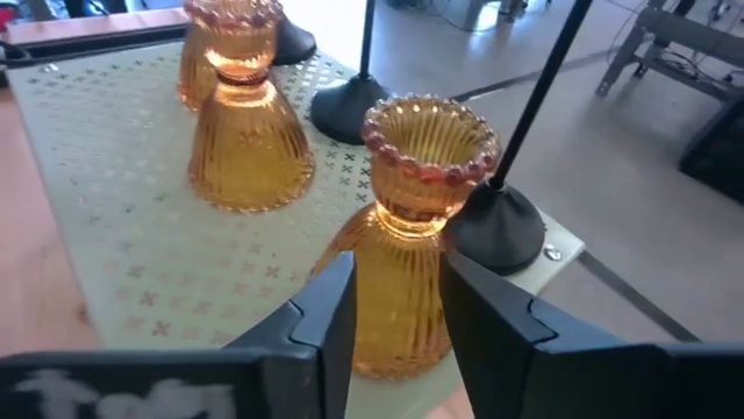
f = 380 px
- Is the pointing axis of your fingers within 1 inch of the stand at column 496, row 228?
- No.
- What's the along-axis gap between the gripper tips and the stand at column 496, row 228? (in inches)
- Around 2.8 inches.
